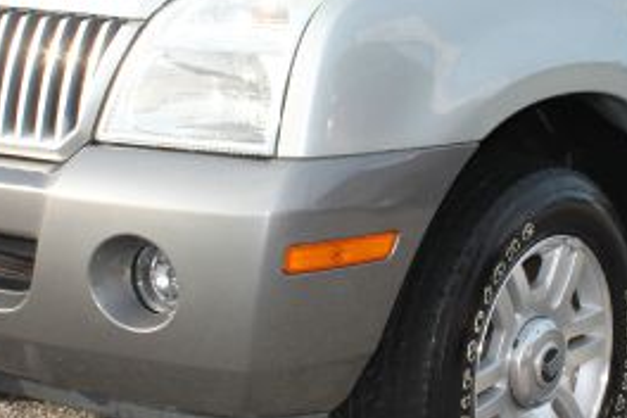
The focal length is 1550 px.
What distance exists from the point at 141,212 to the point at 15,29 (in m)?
0.47

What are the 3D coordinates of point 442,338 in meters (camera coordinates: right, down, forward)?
(0.23, 0.23, 2.76)

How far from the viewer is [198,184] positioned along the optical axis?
2.50m

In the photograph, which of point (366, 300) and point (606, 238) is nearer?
point (366, 300)

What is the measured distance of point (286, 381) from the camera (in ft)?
8.50

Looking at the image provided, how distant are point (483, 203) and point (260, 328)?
567 mm

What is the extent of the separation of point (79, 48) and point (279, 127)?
0.40 m

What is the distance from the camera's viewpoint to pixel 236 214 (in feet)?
8.07

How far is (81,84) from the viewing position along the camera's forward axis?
2654 millimetres

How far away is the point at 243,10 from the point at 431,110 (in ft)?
1.19

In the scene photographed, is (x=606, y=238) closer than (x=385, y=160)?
No

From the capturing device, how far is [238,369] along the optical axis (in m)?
2.54

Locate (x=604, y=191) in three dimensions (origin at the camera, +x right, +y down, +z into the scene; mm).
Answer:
(655, -39, 3452)

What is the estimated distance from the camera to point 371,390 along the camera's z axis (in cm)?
281

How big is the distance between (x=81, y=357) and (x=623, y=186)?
4.43ft

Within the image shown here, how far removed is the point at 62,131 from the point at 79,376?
42cm

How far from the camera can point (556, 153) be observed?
3288 millimetres

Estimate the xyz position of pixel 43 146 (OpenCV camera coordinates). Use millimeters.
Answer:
(-456, -108, 2662)

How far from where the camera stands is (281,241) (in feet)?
8.09

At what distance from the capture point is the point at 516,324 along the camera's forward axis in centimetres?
300
